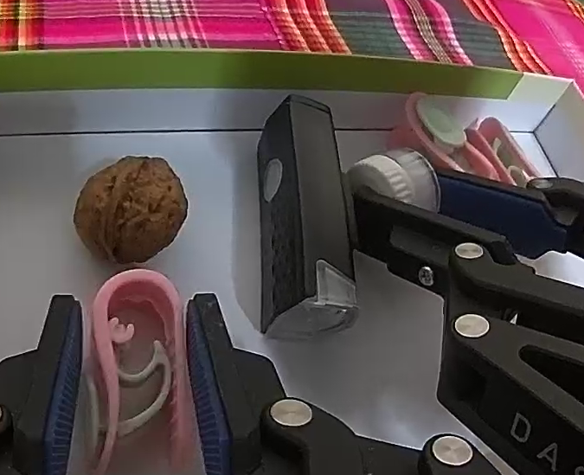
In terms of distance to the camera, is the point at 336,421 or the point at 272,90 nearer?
the point at 336,421

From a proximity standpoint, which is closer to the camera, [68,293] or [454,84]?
[68,293]

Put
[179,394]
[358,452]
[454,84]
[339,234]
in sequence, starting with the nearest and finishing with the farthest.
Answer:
1. [358,452]
2. [179,394]
3. [339,234]
4. [454,84]

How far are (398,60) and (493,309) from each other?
0.094 meters

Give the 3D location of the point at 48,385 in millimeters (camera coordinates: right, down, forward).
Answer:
(-39, 26, 80)

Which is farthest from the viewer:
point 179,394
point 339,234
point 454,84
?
point 454,84

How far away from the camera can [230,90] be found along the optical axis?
15.9cm

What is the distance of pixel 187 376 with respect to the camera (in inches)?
4.67

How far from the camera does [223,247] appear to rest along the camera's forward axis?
0.154m

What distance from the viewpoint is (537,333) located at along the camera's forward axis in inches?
3.79

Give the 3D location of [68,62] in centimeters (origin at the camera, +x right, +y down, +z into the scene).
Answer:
(-6.0, -4.8, 13.1)

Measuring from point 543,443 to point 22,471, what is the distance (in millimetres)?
80

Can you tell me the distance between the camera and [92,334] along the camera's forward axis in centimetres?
11.1

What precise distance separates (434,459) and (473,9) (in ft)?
0.941

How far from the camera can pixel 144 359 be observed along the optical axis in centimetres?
11.8

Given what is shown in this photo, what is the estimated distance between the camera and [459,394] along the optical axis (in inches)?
3.91

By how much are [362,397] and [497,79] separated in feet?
0.422

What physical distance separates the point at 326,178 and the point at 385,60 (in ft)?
0.173

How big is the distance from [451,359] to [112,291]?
0.074 metres

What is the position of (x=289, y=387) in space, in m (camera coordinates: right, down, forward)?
(0.001, 0.040, 0.141)

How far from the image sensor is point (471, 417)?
3.81 inches

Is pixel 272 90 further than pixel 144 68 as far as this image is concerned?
Yes

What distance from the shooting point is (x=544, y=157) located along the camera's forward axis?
0.230m
